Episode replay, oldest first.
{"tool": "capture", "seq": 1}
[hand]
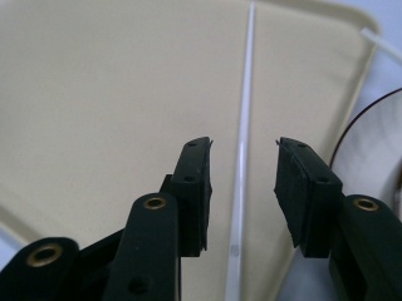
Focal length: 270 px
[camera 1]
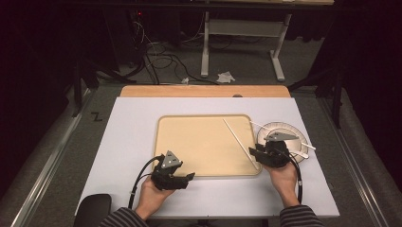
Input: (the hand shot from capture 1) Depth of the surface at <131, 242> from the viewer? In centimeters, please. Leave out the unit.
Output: 6.2
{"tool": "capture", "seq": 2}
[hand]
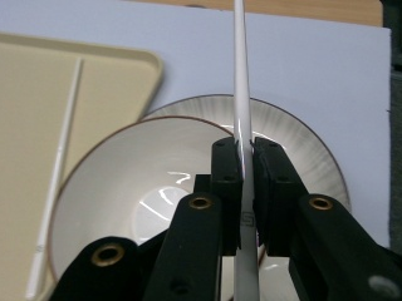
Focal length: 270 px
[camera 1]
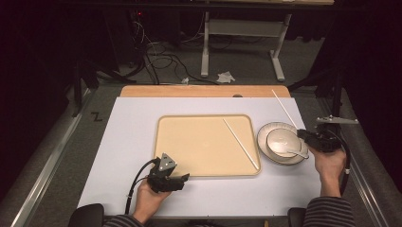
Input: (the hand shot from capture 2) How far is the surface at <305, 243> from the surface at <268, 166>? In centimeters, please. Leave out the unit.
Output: 2.9
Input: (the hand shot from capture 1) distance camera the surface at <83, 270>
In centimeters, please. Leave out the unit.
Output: 6.5
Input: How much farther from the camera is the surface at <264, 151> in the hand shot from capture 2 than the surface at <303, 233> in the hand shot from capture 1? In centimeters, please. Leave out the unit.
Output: 3.1
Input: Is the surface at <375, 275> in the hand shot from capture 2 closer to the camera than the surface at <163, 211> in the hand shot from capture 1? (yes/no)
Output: yes
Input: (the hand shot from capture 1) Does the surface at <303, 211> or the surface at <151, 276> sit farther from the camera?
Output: surface at <303, 211>
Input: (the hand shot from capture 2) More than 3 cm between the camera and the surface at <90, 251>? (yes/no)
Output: yes
